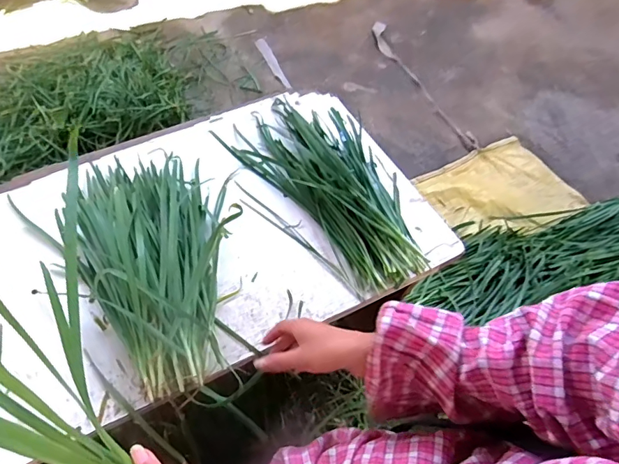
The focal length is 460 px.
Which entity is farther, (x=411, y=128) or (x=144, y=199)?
(x=411, y=128)

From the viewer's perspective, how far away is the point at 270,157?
69.6 cm

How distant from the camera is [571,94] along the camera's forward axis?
124.5cm

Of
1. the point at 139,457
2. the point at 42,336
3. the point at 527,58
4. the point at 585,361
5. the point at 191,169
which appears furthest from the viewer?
the point at 527,58

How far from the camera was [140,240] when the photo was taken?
1.795ft

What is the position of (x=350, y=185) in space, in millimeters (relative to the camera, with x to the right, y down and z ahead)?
(53, -61, 651)

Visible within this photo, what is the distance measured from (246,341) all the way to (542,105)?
1.036m

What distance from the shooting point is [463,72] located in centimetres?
126.1

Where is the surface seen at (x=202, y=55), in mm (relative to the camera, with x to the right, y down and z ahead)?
(-285, -459, 1227)

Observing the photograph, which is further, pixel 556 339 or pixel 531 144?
pixel 531 144

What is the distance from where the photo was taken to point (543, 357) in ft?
1.092

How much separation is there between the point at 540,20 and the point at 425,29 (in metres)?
0.343

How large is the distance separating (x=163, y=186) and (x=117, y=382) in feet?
0.885

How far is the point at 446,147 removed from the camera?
1119mm

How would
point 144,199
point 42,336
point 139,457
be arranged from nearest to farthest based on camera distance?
point 139,457 → point 42,336 → point 144,199

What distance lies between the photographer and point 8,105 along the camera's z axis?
1032 mm

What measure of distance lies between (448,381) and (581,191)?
3.098 ft

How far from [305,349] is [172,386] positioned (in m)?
0.166

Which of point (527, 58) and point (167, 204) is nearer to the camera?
point (167, 204)

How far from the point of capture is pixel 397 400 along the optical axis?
0.406 metres

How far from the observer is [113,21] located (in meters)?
1.267

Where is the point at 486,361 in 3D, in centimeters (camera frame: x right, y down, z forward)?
(12.8, 9.6, 35.1)

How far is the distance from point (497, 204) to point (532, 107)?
331 millimetres
